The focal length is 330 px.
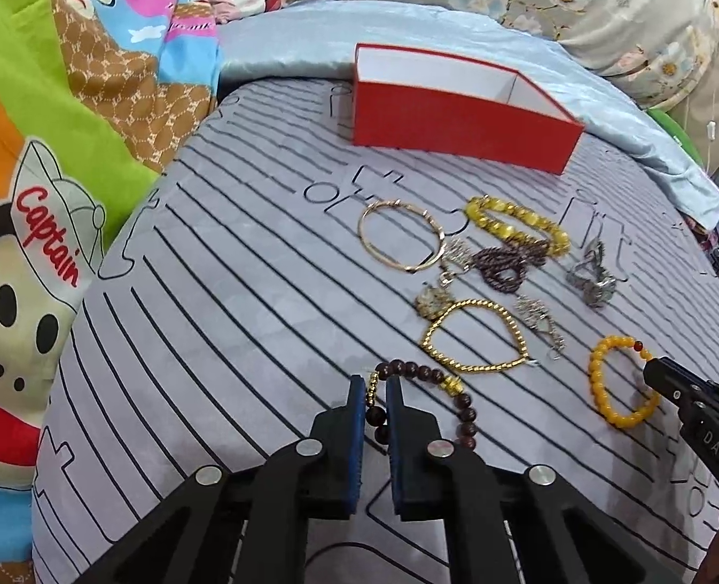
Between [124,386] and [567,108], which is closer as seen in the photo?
[124,386]

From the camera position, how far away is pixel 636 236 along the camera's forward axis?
251mm

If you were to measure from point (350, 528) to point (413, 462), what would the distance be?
7.6cm

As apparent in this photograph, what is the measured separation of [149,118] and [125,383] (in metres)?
0.353

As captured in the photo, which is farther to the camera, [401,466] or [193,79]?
[193,79]

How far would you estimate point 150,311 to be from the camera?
0.166 m

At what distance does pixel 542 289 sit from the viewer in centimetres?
20.0

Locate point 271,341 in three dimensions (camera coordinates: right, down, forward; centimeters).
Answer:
(-4.6, 2.5, 16.5)

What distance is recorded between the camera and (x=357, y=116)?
255 mm

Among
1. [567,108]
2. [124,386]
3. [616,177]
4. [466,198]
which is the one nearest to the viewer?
[124,386]

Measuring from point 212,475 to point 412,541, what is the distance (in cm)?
10.0

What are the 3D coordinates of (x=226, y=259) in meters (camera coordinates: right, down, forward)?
(-0.083, -0.020, 0.192)

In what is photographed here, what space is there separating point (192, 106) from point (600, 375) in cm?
49.8

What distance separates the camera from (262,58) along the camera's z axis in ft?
1.164

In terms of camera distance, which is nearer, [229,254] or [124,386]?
[124,386]

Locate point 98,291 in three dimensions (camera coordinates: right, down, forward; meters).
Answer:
(-0.178, -0.002, 0.171)

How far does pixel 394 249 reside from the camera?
0.208 meters

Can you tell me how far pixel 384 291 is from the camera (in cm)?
18.9

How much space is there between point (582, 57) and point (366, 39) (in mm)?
1008

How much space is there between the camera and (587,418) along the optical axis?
146mm

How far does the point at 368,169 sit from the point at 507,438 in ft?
0.720

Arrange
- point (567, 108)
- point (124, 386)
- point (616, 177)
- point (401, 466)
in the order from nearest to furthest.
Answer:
point (401, 466) < point (124, 386) < point (616, 177) < point (567, 108)

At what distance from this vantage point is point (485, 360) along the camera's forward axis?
16.8cm
